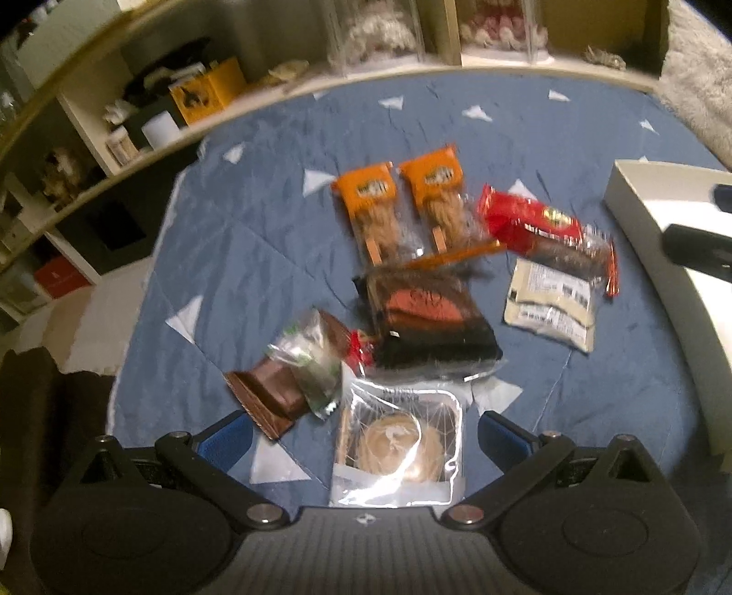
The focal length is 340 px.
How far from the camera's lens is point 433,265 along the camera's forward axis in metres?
0.240

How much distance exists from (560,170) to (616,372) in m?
0.221

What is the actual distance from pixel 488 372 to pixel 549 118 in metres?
0.369

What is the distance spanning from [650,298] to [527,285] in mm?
124

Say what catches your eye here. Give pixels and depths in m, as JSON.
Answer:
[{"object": "brown wrapper", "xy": [269, 394], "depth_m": 0.211}, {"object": "white sachet", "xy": [549, 311], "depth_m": 0.220}, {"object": "round pale cake", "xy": [398, 444], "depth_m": 0.176}, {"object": "shelf", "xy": [320, 87], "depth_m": 0.452}, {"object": "black packet", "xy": [430, 321], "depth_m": 0.190}, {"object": "red packet", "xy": [540, 229], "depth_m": 0.235}]

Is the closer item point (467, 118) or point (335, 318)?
point (335, 318)

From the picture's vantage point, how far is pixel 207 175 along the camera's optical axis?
0.373 m

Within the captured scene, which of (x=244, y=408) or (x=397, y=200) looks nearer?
(x=244, y=408)

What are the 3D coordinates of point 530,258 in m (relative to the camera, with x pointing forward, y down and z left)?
(0.255, -0.063, -0.137)

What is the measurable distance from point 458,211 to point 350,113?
0.249 meters

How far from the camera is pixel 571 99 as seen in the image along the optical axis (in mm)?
347

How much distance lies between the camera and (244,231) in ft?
0.980

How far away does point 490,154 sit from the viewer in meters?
0.308

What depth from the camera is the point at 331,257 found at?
27.0cm

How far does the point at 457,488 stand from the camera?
159mm

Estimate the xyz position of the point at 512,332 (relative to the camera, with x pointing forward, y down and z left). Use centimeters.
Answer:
(22.6, -0.1, -10.4)

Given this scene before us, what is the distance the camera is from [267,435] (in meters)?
0.200

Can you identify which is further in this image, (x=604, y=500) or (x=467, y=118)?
(x=467, y=118)
